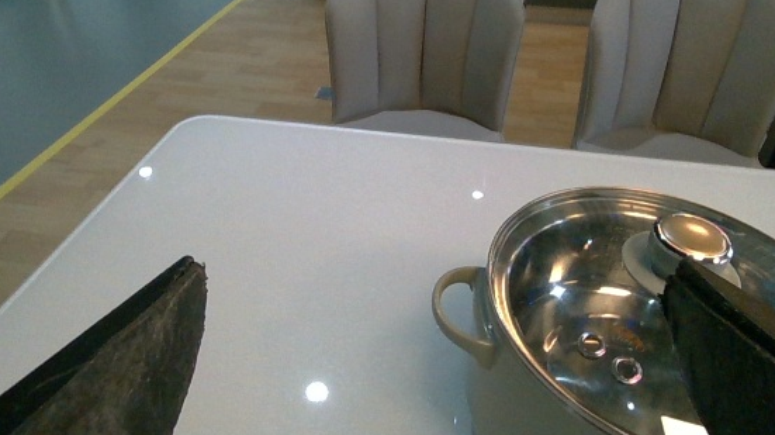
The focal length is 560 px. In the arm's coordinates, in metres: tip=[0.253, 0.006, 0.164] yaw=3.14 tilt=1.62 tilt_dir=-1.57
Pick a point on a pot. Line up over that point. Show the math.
Pot: at (552, 401)
Where the gripper would land: below the picture
Gap right in the picture ≈ 0.095 m
Gap up in the picture ≈ 0.135 m
Picture right, in the arm's axes = (cos(yaw), sin(yaw)) = (cos(3.14), sin(3.14)) = (-1.000, 0.002)
Picture up, in the arm's axes = (-sin(yaw), cos(yaw)) = (-0.002, -1.000)
Move = gap right × picture right + gap up × picture up = 0.095 × (-1.000, 0.002) + 0.135 × (-0.002, -1.000) = (-0.095, -0.135) m
Goal = tip + move = (0.253, 0.006) + (-0.095, -0.135) = (0.158, -0.129) m
Length of the move = √((-0.095)² + (-0.135)²) = 0.165 m
Lined up before moving (within 0.02 m)? 0.165 ≥ 0.02, so no
